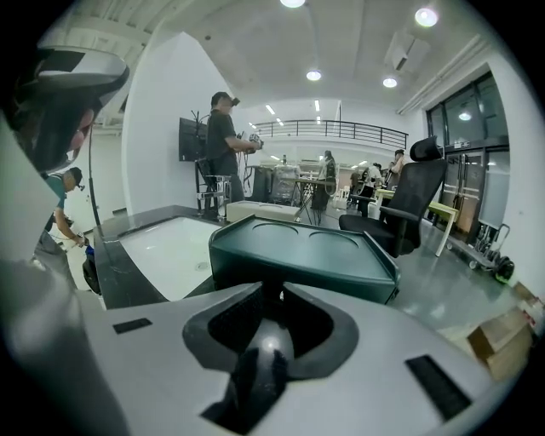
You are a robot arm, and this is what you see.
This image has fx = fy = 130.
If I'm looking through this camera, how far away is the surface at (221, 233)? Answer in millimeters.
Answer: 194 mm
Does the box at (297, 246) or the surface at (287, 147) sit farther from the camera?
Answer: the surface at (287, 147)
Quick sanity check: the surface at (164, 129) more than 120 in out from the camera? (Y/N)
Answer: N
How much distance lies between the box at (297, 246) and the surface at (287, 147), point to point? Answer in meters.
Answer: 5.679 m
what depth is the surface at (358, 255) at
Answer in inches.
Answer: 6.2 in
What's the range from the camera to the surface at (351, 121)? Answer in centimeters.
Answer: 381.4 cm
